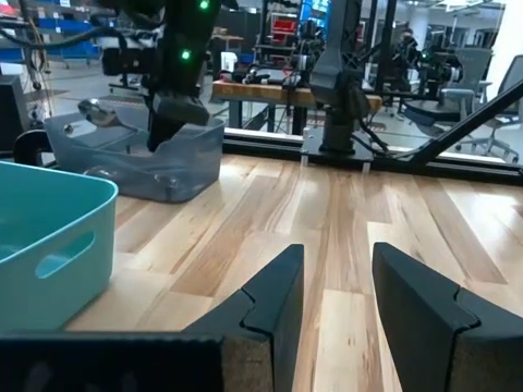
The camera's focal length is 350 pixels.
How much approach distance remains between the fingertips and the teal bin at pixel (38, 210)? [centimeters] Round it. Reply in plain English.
Projected onto the approach axis, the distance from the fingertips to the teal bin at pixel (38, 210) comes to 18cm.
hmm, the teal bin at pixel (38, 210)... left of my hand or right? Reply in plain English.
With respect to the fingers, the teal bin at pixel (38, 210) is located on the left.
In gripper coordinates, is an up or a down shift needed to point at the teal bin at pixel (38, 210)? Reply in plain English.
For pointing at the teal bin at pixel (38, 210), the required vertical shift in the gripper's frame is down.
